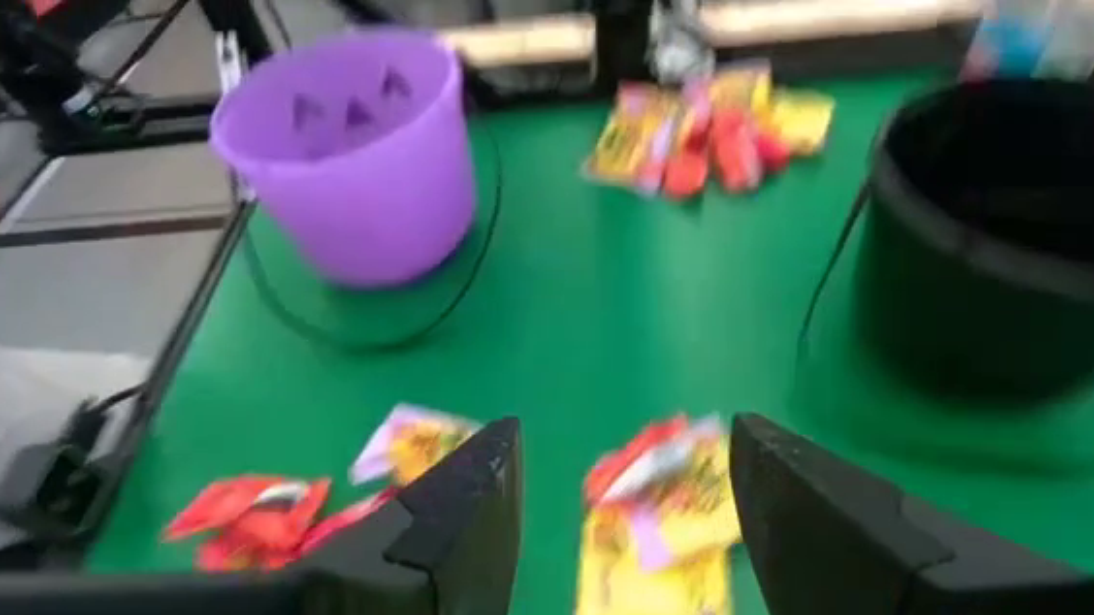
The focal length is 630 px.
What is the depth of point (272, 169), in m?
0.385
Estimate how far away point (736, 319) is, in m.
0.439
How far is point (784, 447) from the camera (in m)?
0.089
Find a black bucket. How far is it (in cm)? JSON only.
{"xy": [1019, 284], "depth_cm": 27.3}
